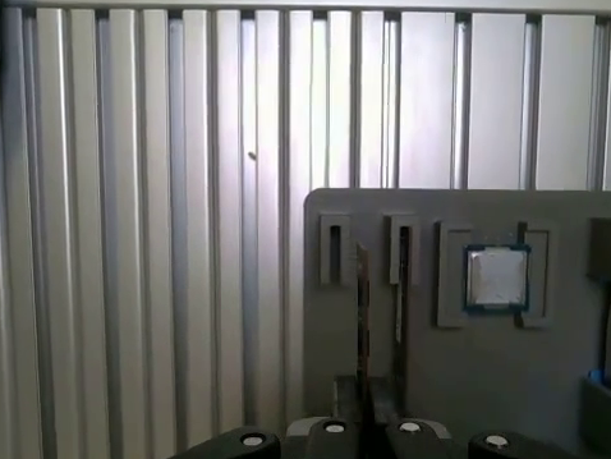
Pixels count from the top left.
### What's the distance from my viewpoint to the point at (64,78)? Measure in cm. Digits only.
28.5

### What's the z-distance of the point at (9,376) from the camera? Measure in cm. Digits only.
29.4

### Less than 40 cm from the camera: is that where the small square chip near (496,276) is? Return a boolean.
True

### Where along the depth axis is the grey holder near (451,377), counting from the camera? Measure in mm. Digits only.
279

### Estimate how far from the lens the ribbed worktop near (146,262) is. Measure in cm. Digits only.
28.9

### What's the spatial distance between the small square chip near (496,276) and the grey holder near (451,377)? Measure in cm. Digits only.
6.3

